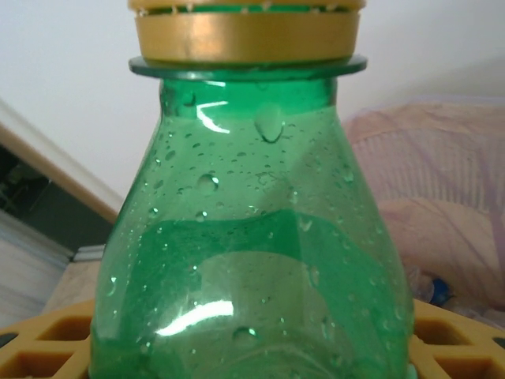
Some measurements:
Query: Give me the fingertip distance to the bottle at (251,266). No need to be exact.
Result: About 2 inches.
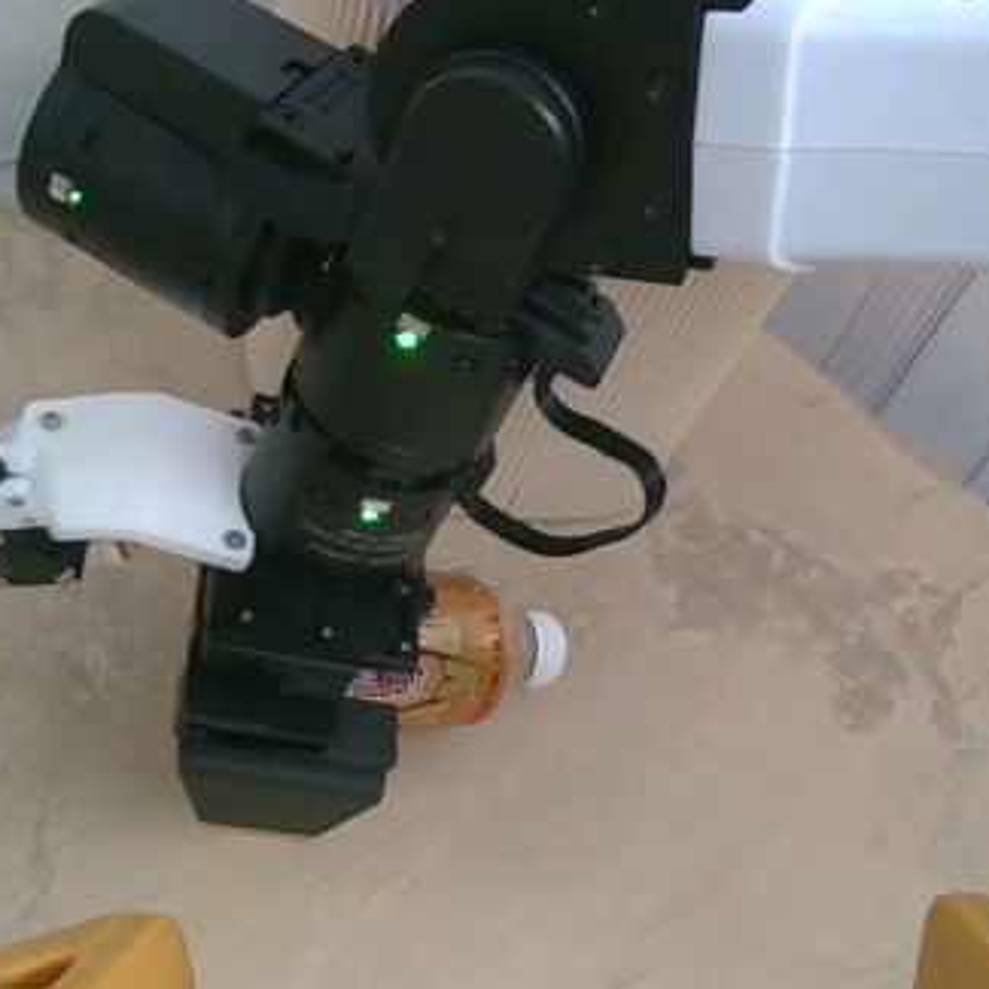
Query: Give me the fingertip distance to the brown bottle. No need to be exact.
Result: About 13 inches.
